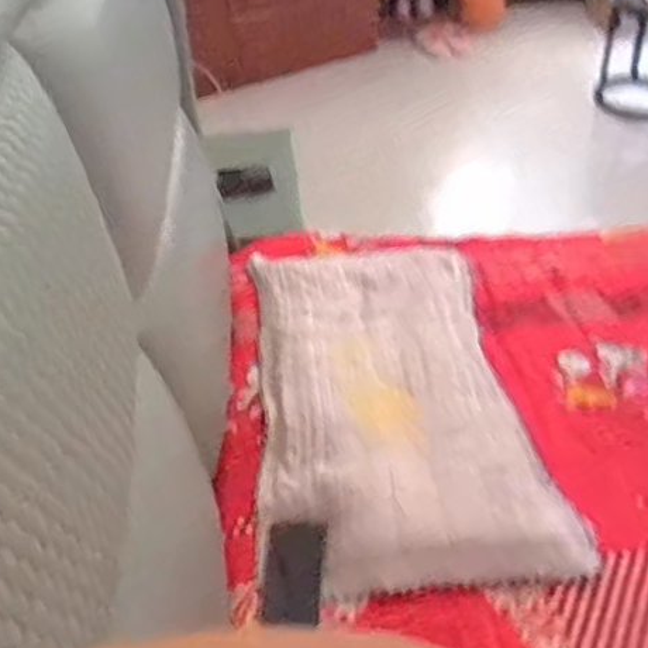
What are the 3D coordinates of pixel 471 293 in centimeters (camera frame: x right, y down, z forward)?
(27.0, -5.9, 151.4)

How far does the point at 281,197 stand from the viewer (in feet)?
5.91

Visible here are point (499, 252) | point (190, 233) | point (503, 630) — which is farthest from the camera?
point (499, 252)

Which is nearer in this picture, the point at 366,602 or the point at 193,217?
the point at 366,602

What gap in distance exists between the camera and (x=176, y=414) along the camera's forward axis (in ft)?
3.18

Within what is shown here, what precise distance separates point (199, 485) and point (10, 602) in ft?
1.75

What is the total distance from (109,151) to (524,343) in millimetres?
819

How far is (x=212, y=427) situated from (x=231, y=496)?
12.5cm

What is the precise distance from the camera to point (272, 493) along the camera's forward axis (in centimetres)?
112.4

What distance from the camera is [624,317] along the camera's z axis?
53.48 inches

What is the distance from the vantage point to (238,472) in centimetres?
116.0

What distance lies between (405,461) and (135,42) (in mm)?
699

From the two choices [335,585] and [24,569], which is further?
[335,585]

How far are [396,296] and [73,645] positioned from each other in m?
0.98

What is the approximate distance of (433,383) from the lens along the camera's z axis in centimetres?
127.7

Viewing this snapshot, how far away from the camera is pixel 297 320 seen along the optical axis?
4.467 ft

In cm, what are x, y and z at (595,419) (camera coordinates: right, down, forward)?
(43.2, 14.8, 135.1)

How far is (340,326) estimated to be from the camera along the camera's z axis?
1366 mm

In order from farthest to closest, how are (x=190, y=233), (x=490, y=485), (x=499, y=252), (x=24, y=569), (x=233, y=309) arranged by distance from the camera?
1. (x=499, y=252)
2. (x=233, y=309)
3. (x=190, y=233)
4. (x=490, y=485)
5. (x=24, y=569)

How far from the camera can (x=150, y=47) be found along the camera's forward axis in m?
1.15

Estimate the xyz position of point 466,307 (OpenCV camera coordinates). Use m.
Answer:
(0.254, -0.032, 1.467)

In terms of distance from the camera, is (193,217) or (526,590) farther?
(193,217)

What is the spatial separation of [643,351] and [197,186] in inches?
30.70
